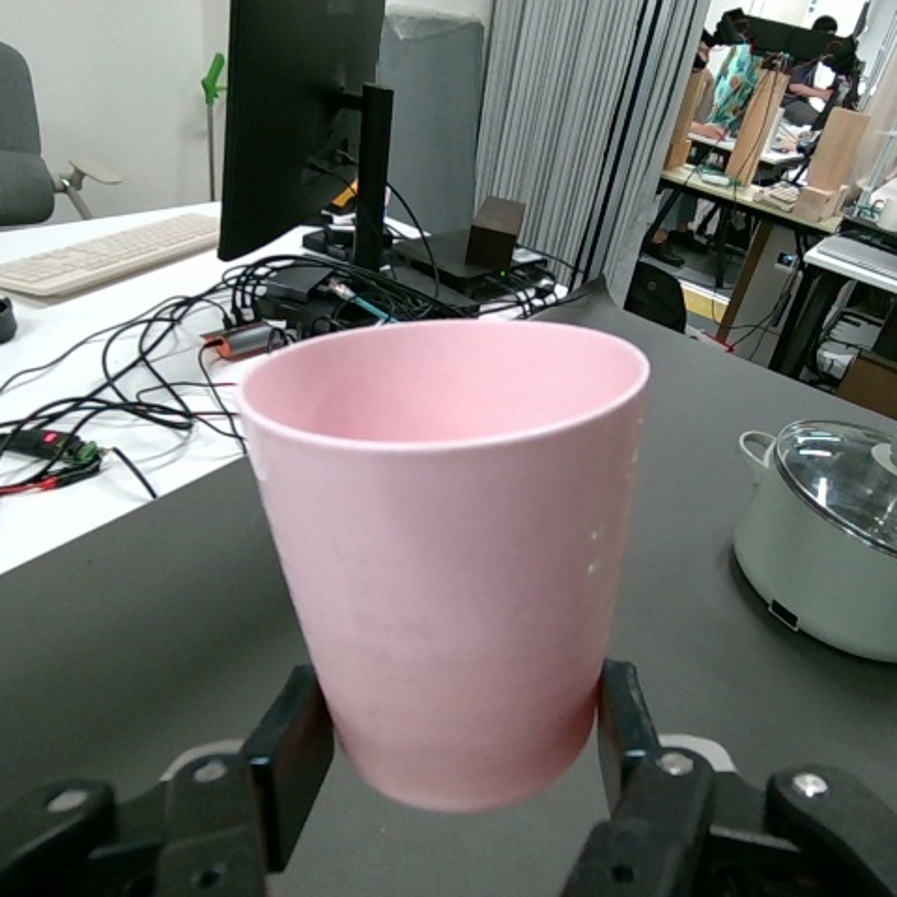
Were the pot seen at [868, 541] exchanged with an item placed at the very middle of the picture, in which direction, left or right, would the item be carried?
right

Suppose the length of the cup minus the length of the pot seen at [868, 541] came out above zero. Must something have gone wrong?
yes

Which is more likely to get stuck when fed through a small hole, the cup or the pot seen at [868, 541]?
the pot

